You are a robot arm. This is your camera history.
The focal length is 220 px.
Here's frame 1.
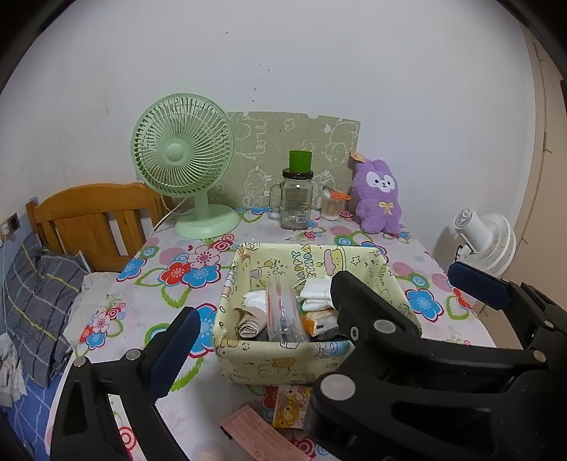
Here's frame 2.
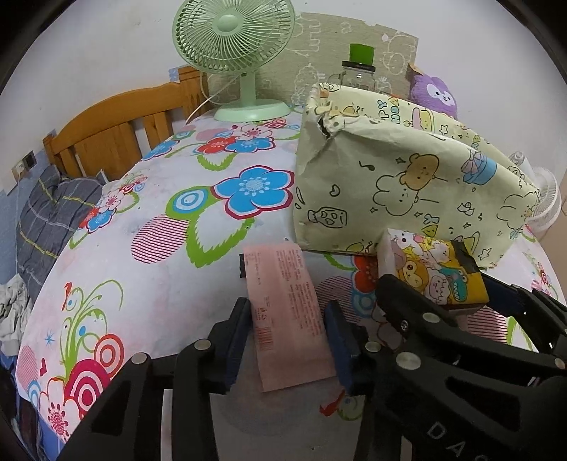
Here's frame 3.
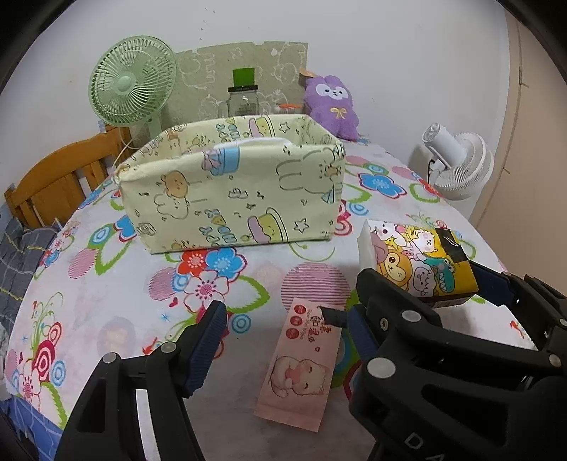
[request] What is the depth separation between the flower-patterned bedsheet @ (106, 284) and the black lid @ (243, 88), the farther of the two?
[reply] about 211 mm
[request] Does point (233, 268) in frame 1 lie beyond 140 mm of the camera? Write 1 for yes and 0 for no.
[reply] 1
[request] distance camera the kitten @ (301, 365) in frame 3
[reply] about 119 mm
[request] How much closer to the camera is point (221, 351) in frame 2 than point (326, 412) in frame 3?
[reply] 31 mm
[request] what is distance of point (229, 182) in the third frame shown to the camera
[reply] about 154 mm
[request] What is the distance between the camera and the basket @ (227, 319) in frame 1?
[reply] about 186 mm
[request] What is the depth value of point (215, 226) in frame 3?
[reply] about 181 mm
